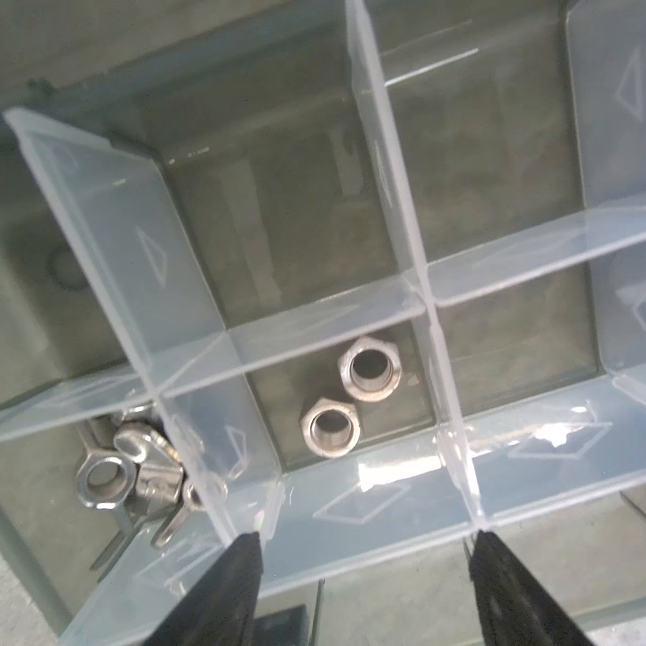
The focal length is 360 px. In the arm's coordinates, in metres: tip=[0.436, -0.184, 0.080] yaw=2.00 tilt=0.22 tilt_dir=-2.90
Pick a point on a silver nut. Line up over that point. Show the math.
Silver nut: at (369, 364)
Spot straight below the gripper: (358, 430)
Offset right in the picture ≈ 0.004 m
Offset up in the picture ≈ 0.027 m
Picture right, in the arm's axes = (cos(yaw), sin(yaw)) = (cos(2.00), sin(2.00)) = (-0.416, 0.909)
Picture up, in the arm's axes = (-sin(yaw), cos(yaw)) = (-0.909, -0.416)
Move = offset right × picture right + offset up × picture up = 0.004 × (-0.416, 0.909) + 0.027 × (-0.909, -0.416) = (-0.026, -0.008) m
New position = tip + move = (0.436, -0.184) + (-0.026, -0.008) = (0.410, -0.192) m
Distance to move = √((-0.026)² + (-0.008)²) = 0.027 m
Lined up already (within 0.02 m)? 0.027 ≥ 0.02, so no
